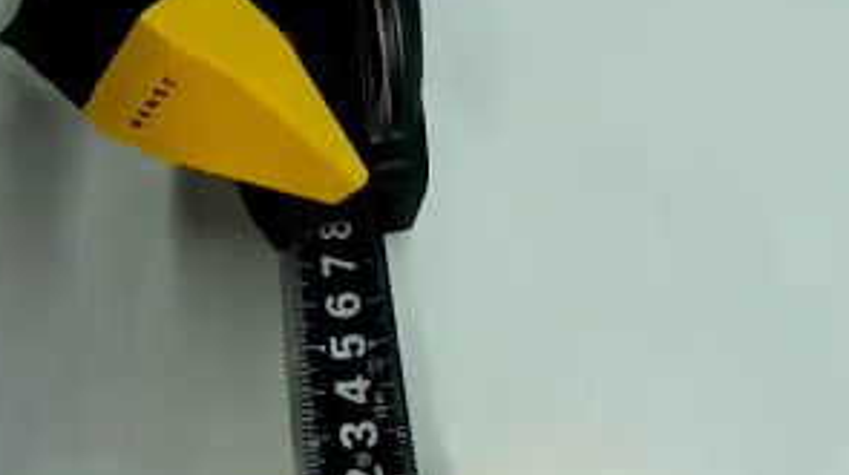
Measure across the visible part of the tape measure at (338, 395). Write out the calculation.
Real size ≈ 2.3 cm
Edges: (292, 402), (403, 386)
Size in pixels = √((403 − 292)² + (402 − 386)²) = 112 px
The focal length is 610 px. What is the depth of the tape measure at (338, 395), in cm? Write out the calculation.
Depth = focal length × real size / size in pixels = 610 × 2.3 / 112 = 12.5 cm
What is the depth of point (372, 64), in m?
0.115
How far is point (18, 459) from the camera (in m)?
0.132
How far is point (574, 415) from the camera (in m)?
0.133
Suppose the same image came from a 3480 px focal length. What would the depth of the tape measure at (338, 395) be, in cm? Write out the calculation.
Depth = focal length × real size / size in pixels = 3480 × 2.3 / 112 = 71.5 cm
